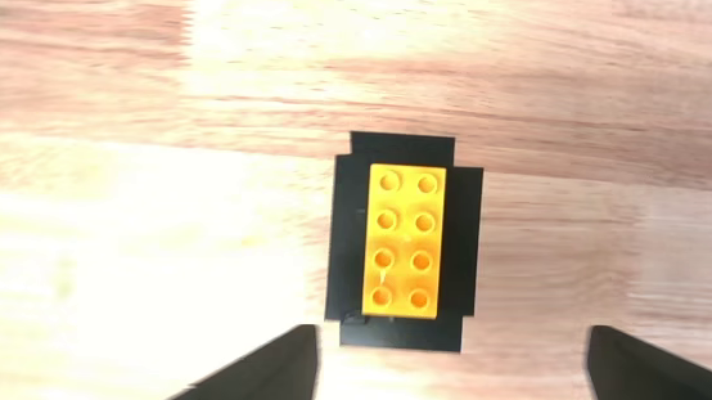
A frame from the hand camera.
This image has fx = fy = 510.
For a 70 millimetres opening, is the yellow brick narrow enough? (Y/N) Y.
What is the length of the yellow brick at its widest or tallest, whichever is longer in millimetres? No need to be exact. Just the number. 64
what depth is the yellow brick at
Measure in millimetres. No need to be exact. Just the number. 219
